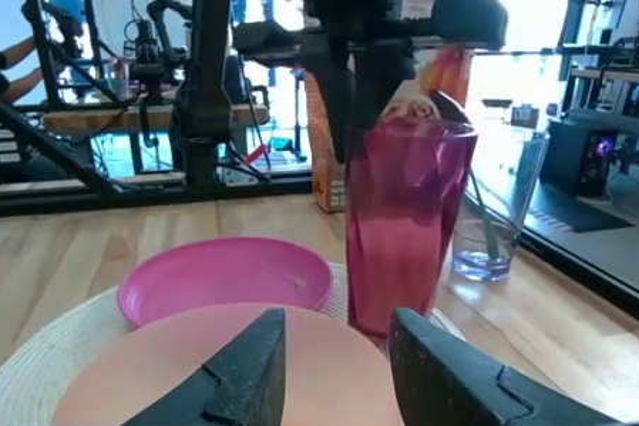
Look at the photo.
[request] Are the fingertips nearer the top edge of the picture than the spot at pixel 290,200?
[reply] No.
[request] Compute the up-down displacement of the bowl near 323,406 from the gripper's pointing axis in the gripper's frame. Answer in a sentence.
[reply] The gripper's vertical error to the bowl near 323,406, expressed in its own frame, is 0.133 m down.
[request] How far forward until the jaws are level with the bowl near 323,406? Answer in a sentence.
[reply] In the pointing direction, the distance still to close between the jaws and the bowl near 323,406 is 0.140 m.
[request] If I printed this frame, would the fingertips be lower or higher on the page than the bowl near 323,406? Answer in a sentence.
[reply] In the frame, the fingertips appear higher than the bowl near 323,406.
